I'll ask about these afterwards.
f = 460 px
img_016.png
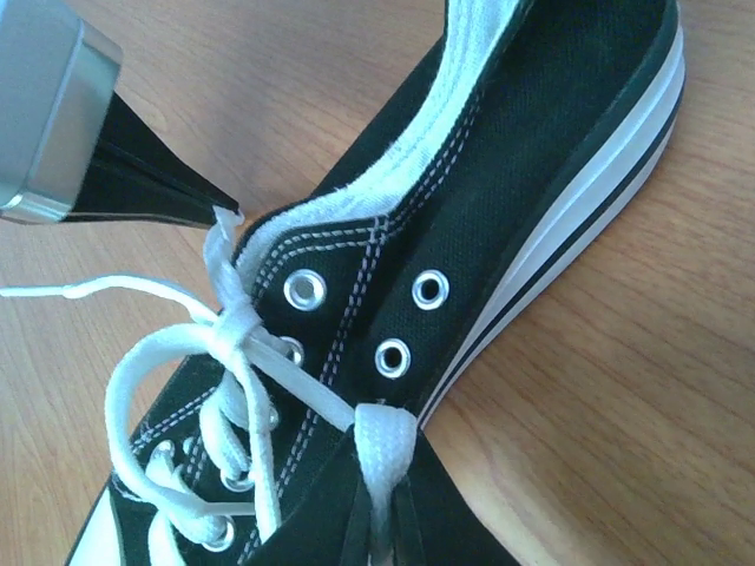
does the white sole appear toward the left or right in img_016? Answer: Right.
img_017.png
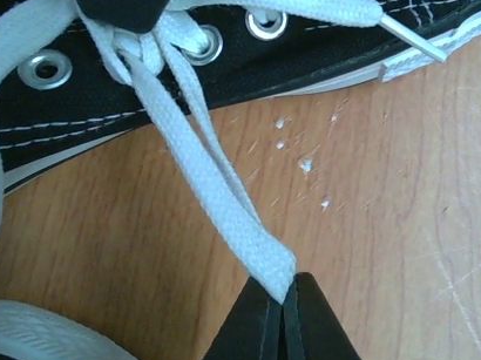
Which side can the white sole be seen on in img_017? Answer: Left.
